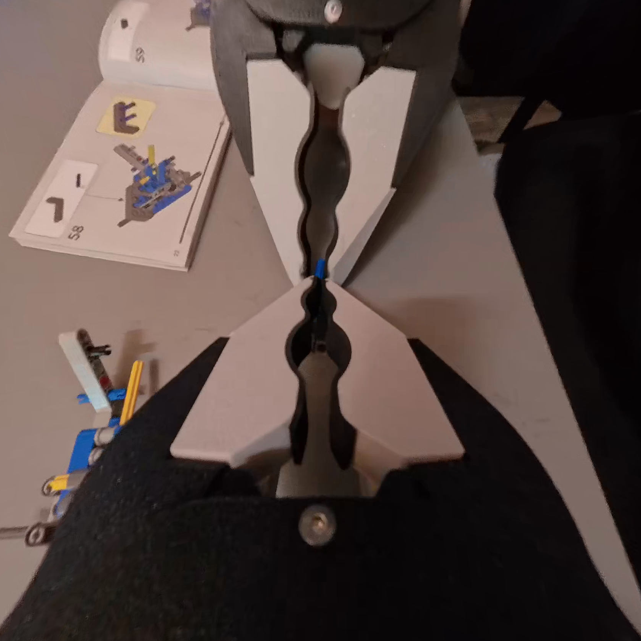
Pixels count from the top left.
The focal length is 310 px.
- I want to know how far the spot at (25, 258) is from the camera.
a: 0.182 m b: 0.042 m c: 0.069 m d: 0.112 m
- a
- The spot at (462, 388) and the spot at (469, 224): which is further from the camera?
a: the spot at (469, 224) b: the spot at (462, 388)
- a
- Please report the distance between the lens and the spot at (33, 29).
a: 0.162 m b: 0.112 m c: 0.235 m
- c
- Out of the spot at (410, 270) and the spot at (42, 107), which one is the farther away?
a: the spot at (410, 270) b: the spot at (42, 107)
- b
